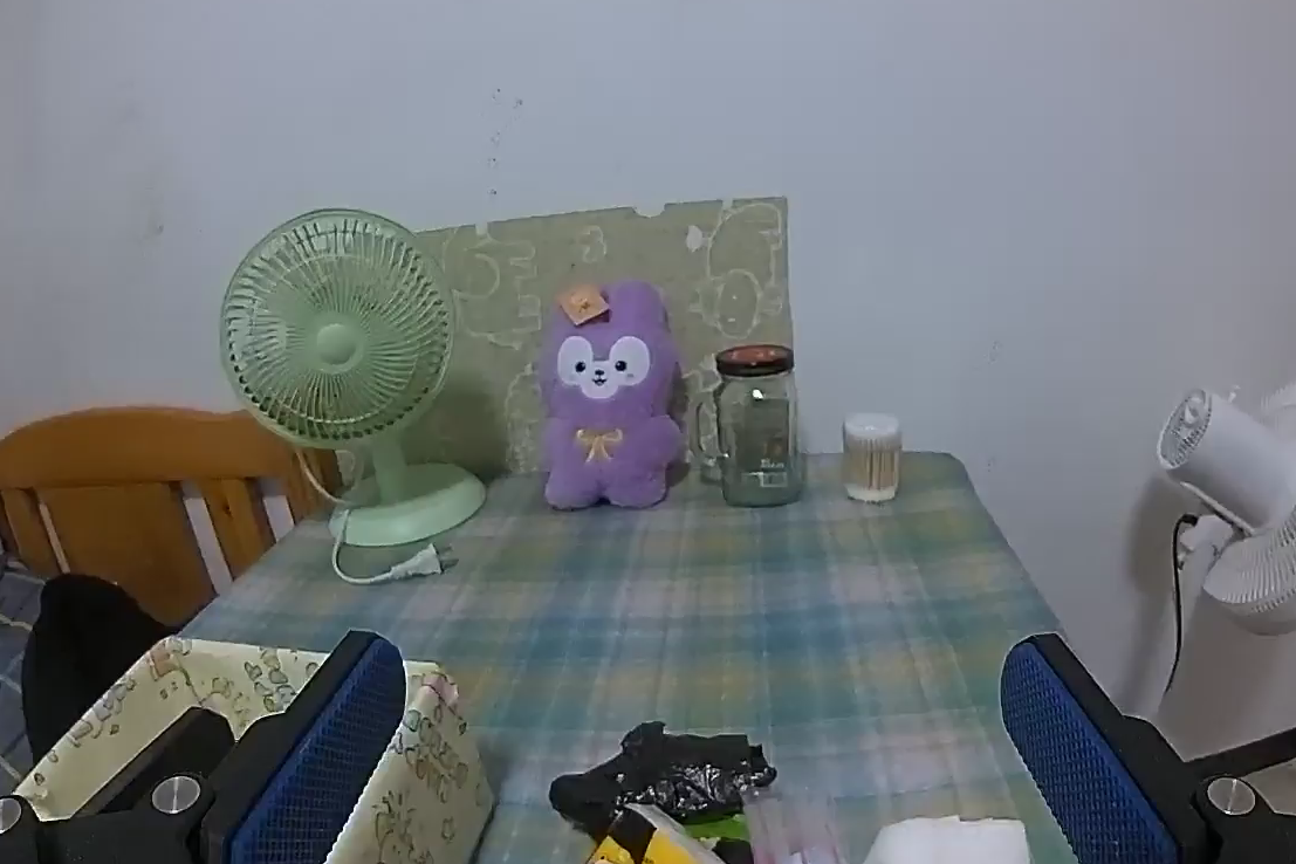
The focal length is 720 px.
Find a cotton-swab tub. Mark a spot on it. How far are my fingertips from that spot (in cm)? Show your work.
Where the fingertips would meet: at (707, 633), depth ~ 12.9 cm
Cotton-swab tub: at (869, 459), depth ~ 64.9 cm
Ahead = object depth - fingertip depth = 64.9 - 12.9 = 52.0 cm
Right of the fingertips ~ 15.3 cm
Down from the fingertips ~ -1.4 cm
Straight-line distance = sqrt(ahead**2 + right**2 + down**2) = sqrt(52.0**2 + 15.3**2 + (-1.4)**2) = 54.2 cm
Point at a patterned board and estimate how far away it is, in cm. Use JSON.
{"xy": [728, 266], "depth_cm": 72.0}
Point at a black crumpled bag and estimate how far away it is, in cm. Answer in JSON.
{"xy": [667, 770], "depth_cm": 30.3}
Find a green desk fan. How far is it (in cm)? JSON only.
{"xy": [342, 379], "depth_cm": 55.5}
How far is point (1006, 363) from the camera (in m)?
0.733
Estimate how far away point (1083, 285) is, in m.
0.700
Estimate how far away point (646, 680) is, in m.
0.441
